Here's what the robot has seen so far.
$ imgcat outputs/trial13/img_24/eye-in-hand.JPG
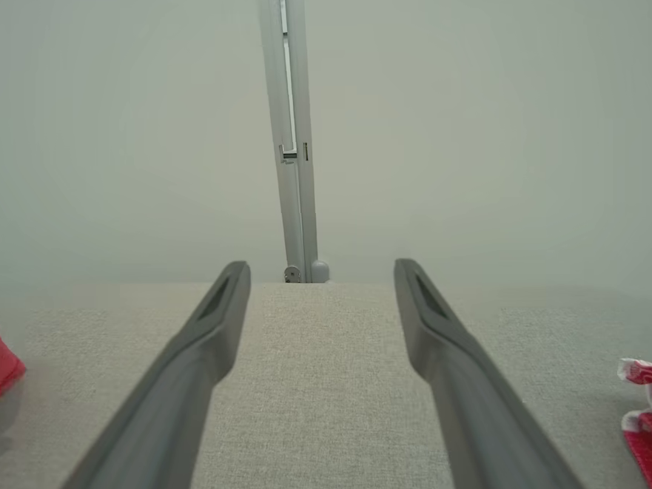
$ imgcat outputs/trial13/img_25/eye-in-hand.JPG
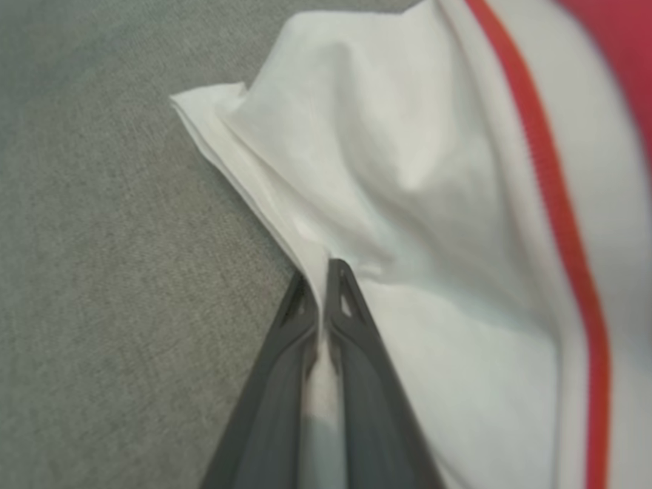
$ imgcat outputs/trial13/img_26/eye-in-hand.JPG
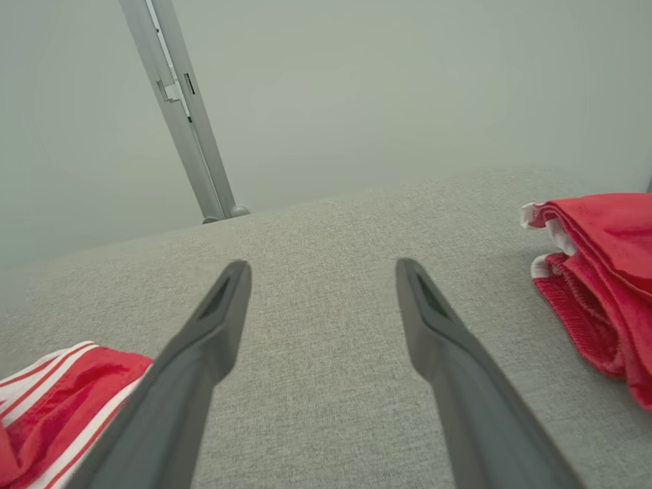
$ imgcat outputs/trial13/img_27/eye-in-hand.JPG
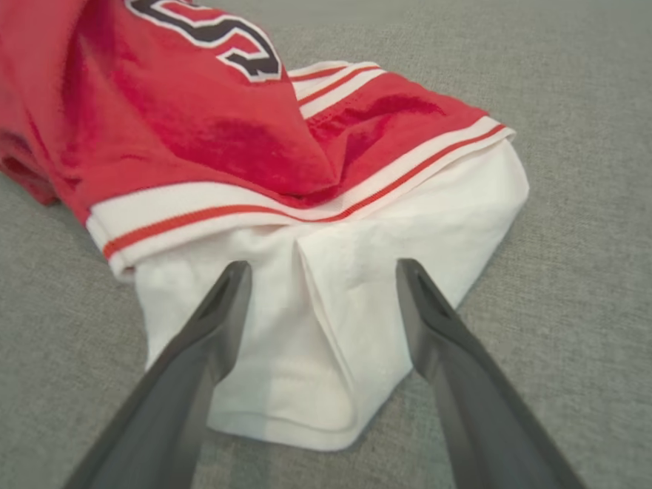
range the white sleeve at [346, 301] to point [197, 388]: 0.05 metres
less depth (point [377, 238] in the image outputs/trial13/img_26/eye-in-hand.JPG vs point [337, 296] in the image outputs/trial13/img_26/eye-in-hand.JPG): point [337, 296] in the image outputs/trial13/img_26/eye-in-hand.JPG
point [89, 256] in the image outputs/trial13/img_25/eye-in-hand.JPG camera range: 0.10 metres
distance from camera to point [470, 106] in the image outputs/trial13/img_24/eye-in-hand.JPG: 0.64 metres
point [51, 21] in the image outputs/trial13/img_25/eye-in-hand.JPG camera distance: 0.15 metres
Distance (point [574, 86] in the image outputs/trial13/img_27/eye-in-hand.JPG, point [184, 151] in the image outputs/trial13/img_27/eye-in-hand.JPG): 0.20 metres
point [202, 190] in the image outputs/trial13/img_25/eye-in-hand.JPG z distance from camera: 0.11 metres
